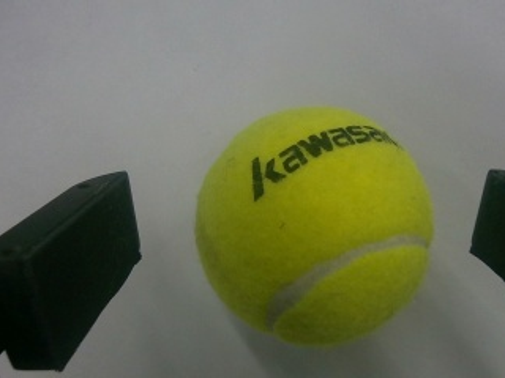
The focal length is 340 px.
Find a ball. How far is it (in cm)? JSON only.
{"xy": [313, 224], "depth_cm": 7.3}
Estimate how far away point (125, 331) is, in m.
0.130
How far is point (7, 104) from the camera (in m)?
0.163
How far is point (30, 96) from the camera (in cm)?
16.4
